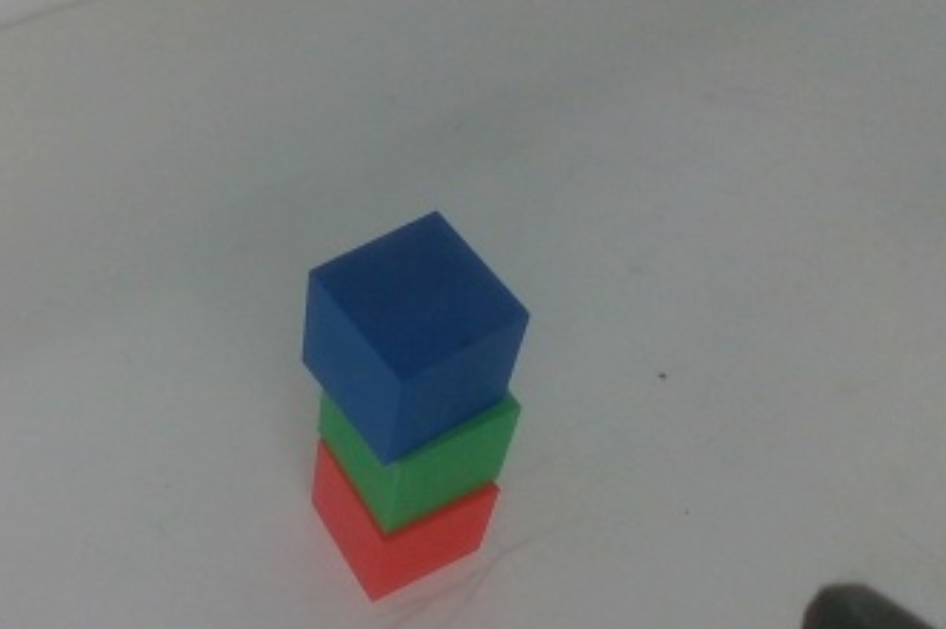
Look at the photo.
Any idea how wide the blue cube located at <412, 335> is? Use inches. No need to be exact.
roughly 3 in

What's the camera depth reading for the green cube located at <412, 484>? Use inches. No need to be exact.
Roughly 17 in.

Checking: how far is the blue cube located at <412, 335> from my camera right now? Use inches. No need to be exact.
That's 16 in.

